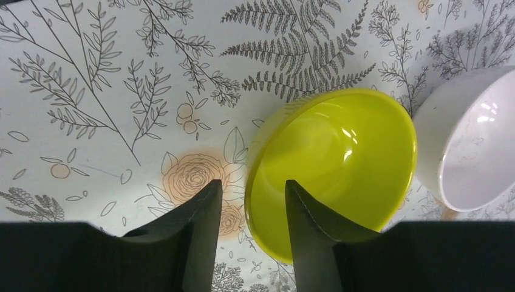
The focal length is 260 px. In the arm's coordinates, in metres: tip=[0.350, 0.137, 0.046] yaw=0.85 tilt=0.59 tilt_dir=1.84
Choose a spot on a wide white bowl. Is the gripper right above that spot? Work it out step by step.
Wide white bowl: at (453, 162)
Going straight down, the gripper lands at: (238, 158)
Error right in the image: about 0.193 m
Error up in the image: about -0.025 m
Image right, in the arm's axes = (cos(yaw), sin(yaw)) = (cos(0.85), sin(0.85)) = (0.660, 0.751)
Image up, in the arm's axes = (-sin(yaw), cos(yaw)) = (-0.751, 0.660)
Move = error right * image right + error up * image up = 0.193 * (0.660, 0.751) + (-0.025) * (-0.751, 0.660) = (0.146, 0.128) m
New position = tip + move = (0.350, 0.137) + (0.146, 0.128) = (0.496, 0.265) m
Distance to move = sqrt(0.146^2 + 0.128^2) = 0.194 m
Lined up (within 0.02 m)? 0.194 >= 0.02, so no
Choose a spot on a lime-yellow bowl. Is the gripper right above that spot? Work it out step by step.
Lime-yellow bowl: at (335, 143)
Going straight down, the gripper lands at: (238, 158)
Error right in the image: about 0.071 m
Error up in the image: about 0.006 m
Image right, in the arm's axes = (cos(yaw), sin(yaw)) = (cos(0.85), sin(0.85)) = (0.660, 0.751)
Image up, in the arm's axes = (-sin(yaw), cos(yaw)) = (-0.751, 0.660)
Move = error right * image right + error up * image up = 0.071 * (0.660, 0.751) + 0.006 * (-0.751, 0.660) = (0.042, 0.057) m
New position = tip + move = (0.350, 0.137) + (0.042, 0.057) = (0.392, 0.194) m
Distance to move = sqrt(0.042^2 + 0.057^2) = 0.071 m
Lined up (within 0.02 m)? 0.071 >= 0.02, so no
